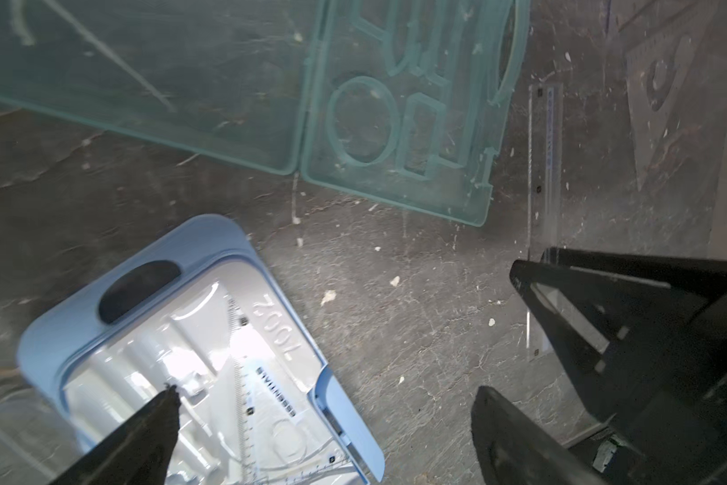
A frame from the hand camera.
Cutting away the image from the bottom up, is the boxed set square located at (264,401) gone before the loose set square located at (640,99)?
yes
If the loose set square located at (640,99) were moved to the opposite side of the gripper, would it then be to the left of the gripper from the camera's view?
yes
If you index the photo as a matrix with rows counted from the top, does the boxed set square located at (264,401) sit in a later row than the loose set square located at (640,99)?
yes
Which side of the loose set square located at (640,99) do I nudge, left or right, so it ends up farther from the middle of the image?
left
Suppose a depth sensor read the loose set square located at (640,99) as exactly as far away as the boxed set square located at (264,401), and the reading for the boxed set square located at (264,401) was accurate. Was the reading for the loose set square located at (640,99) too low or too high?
too low
